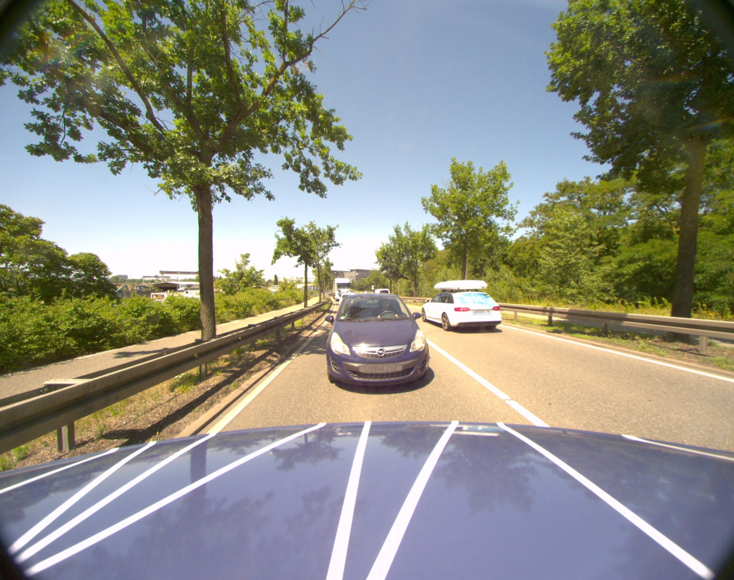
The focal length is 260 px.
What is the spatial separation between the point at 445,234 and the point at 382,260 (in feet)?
81.6

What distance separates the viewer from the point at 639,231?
18995 mm

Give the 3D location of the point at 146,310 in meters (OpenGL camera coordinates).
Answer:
(-6.73, -0.54, -7.81)

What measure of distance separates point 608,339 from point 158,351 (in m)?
12.1

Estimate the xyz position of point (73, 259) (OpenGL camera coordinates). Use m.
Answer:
(-13.52, 1.51, -11.80)

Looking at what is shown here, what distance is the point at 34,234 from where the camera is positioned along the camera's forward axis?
34.6 feet

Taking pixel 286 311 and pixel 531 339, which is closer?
pixel 531 339

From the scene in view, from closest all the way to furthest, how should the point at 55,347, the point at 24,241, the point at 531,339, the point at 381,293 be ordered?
the point at 55,347 < the point at 531,339 < the point at 24,241 < the point at 381,293

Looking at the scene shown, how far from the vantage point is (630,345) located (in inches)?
253

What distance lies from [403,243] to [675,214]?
20422 mm

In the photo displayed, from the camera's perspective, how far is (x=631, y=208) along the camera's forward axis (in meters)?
20.3

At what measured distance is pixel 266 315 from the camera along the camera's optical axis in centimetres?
1690

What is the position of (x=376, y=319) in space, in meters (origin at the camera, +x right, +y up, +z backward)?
(0.18, -0.58, -5.73)

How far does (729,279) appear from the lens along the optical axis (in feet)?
35.2

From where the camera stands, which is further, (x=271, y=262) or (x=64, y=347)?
(x=271, y=262)

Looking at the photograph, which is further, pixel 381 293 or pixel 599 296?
pixel 381 293

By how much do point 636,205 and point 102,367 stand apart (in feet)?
115

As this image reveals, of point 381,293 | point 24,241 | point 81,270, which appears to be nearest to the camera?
point 24,241

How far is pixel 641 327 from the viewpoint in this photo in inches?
229

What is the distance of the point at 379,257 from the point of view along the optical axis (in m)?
41.6

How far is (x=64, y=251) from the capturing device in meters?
11.6

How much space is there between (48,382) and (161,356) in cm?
194

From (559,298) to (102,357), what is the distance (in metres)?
22.9
